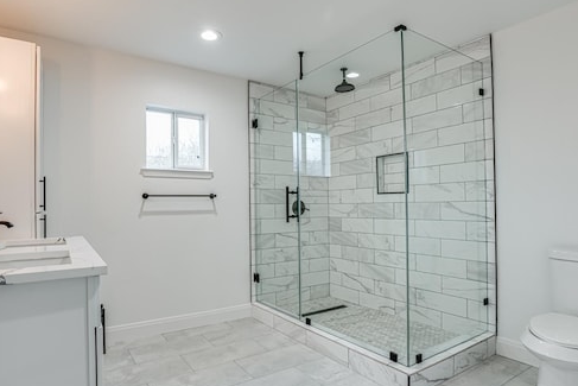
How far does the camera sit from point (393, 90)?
10.8 ft

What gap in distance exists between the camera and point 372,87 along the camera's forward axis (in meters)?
3.46

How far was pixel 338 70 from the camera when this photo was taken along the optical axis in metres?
3.20

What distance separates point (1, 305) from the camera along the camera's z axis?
105 cm

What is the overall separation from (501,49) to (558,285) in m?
1.66

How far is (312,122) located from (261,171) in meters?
0.74

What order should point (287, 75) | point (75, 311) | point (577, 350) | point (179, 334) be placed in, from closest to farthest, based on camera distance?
point (75, 311) → point (577, 350) → point (179, 334) → point (287, 75)

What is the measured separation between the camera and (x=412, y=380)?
6.54ft

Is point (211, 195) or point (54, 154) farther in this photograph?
point (211, 195)

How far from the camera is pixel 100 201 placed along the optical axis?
2719 millimetres

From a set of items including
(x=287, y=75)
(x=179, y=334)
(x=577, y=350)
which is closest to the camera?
(x=577, y=350)

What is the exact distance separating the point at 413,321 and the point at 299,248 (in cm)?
129

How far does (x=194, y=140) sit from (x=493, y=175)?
99.2 inches

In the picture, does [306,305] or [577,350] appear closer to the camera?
[577,350]

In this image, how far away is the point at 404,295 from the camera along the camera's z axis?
10.3 feet

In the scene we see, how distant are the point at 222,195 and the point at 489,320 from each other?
243cm

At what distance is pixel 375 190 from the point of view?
345cm

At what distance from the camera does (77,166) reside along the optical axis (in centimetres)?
263

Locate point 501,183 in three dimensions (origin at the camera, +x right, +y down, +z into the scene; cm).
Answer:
(155, -7, 262)

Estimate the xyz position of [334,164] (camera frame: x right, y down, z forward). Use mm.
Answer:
(477, -304, 3769)

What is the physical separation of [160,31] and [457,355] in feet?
9.90

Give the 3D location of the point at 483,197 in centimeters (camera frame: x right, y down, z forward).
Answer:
(147, 4, 270)
